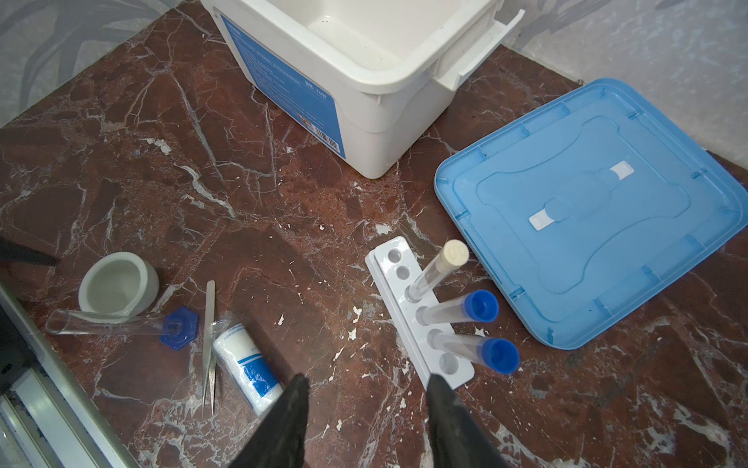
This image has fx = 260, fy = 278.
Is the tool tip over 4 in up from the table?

yes

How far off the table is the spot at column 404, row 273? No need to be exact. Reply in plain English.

It's 2 in up.

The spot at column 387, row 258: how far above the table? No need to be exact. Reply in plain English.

It's 2 in up.

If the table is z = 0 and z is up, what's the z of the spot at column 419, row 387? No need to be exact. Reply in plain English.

Its height is 0 in.

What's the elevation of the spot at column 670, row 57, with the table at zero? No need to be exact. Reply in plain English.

It's 2 in up.

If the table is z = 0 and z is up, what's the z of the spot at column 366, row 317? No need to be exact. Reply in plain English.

It's 0 in up.

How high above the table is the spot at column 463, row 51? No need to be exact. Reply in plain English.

It's 6 in up.

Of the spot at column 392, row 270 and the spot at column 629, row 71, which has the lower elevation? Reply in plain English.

It's the spot at column 629, row 71.

